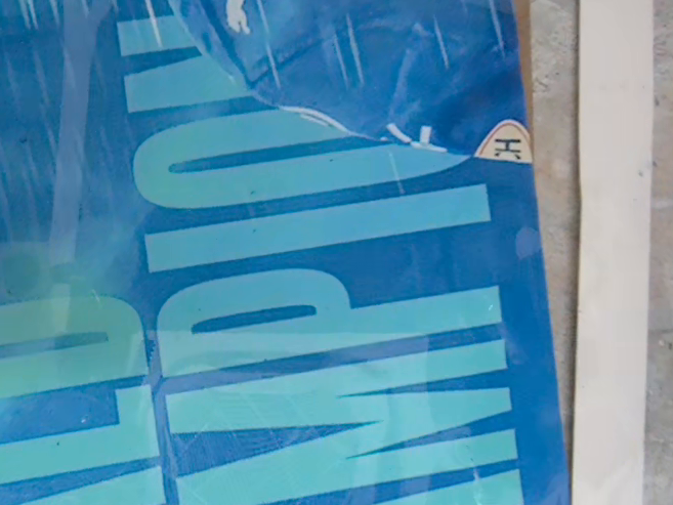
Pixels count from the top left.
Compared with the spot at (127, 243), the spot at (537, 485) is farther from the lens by 0.05 meters.
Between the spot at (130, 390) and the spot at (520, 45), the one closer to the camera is the spot at (130, 390).
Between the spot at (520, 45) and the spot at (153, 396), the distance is 0.15 meters.
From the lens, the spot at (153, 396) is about 0.19 meters away.
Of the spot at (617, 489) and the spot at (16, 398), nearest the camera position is the spot at (16, 398).
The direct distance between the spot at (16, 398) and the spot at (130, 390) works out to 0.03 meters.
